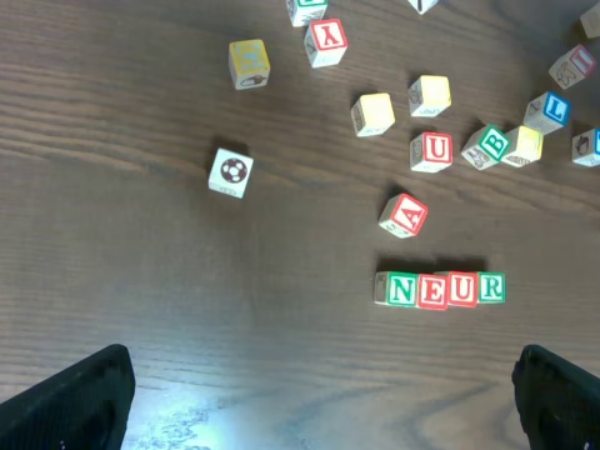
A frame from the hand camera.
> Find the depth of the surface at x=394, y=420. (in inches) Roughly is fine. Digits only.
14
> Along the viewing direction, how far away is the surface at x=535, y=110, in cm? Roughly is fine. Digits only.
42
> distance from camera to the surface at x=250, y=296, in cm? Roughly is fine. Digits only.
36
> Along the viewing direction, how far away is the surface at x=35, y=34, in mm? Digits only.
352
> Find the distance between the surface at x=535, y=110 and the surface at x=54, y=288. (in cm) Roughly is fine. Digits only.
49
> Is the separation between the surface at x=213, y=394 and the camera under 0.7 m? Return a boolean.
true
